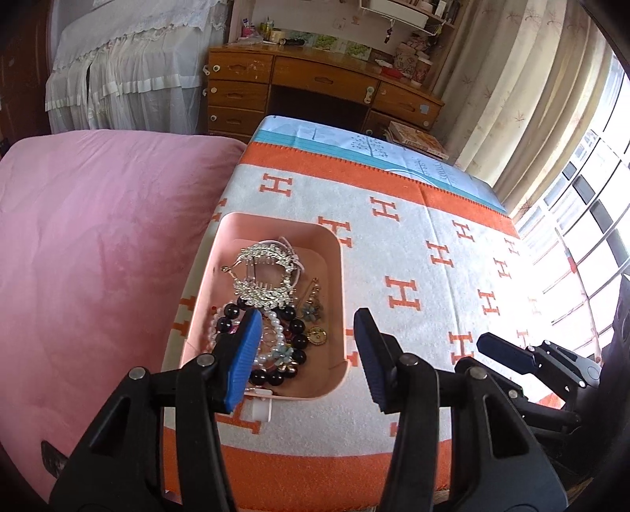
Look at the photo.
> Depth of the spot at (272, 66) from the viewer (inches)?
Somewhere near 35.0 inches.
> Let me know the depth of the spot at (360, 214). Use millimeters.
It's about 353 millimeters away.
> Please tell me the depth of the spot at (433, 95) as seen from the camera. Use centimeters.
95.1 centimeters from the camera.
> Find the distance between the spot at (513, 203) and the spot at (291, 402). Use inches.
Straight line: 29.8 inches.
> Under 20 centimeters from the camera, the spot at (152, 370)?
no
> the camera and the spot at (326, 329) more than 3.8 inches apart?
yes
